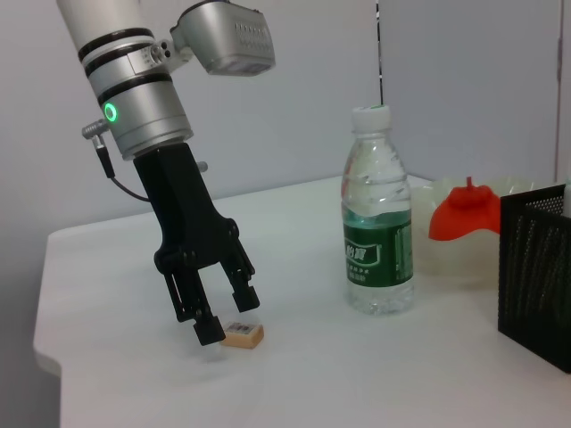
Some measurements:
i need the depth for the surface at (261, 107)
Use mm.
I'd say 931 millimeters.
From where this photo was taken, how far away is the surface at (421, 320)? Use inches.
18.0 inches, roughly.
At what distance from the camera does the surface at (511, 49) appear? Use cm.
Looks like 68.4 centimeters.
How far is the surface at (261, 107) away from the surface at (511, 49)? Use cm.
Looks like 41.0 centimeters.
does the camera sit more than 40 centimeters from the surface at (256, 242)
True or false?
true
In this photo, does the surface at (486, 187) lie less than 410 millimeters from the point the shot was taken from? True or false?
false
